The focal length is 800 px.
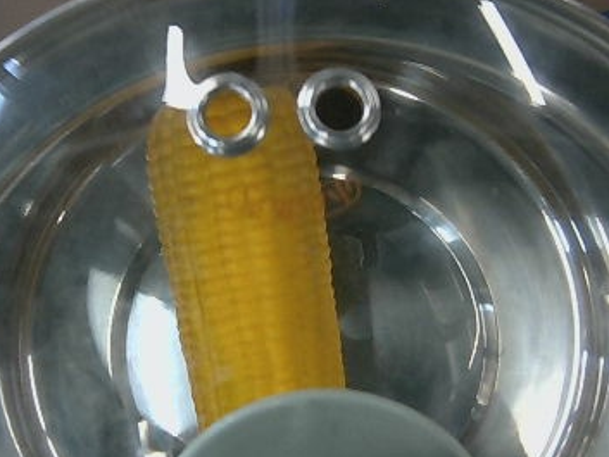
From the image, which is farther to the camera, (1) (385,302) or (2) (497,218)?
(1) (385,302)

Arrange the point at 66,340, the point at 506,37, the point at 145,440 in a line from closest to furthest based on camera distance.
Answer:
the point at 506,37 → the point at 66,340 → the point at 145,440

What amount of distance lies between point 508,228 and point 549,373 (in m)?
0.052

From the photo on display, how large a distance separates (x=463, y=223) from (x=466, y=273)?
19 millimetres

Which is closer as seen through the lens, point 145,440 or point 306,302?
point 306,302

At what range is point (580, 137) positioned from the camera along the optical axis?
0.651 feet

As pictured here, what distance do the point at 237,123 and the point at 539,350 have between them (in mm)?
134

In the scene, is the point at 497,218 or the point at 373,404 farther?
the point at 497,218

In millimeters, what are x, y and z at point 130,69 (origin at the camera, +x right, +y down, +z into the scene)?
(-41, -37, 185)

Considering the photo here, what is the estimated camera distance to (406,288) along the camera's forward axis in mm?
284

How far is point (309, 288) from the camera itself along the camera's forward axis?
0.228 metres

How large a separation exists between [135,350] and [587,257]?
0.492 feet

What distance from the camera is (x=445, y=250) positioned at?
11.01 inches

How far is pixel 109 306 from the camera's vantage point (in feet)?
0.868

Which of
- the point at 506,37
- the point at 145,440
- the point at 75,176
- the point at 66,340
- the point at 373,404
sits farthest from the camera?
the point at 145,440

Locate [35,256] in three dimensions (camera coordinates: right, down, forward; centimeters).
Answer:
(-7.8, 0.8, 22.8)

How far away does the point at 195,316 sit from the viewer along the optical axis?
0.751 ft

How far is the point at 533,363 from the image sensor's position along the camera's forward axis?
0.276 m

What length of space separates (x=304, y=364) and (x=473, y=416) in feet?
0.287

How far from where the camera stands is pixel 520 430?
28.0 cm

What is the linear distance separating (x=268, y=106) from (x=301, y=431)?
0.093m

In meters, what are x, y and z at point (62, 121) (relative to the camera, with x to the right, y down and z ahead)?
(-0.057, -0.025, 0.187)

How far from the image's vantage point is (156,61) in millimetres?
187
